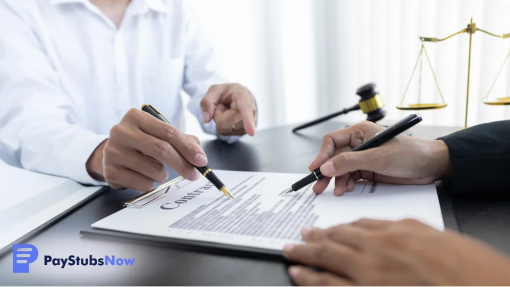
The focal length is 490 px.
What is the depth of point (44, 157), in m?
0.563
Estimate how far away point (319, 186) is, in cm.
42.7
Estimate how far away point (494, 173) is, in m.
0.413
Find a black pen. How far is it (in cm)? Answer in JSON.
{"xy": [363, 146], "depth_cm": 42.7}
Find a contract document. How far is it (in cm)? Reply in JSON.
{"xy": [270, 210], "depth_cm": 38.9}
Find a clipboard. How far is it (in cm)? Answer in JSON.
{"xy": [236, 249], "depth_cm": 33.3}
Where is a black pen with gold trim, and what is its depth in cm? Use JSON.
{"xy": [201, 169], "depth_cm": 44.2}
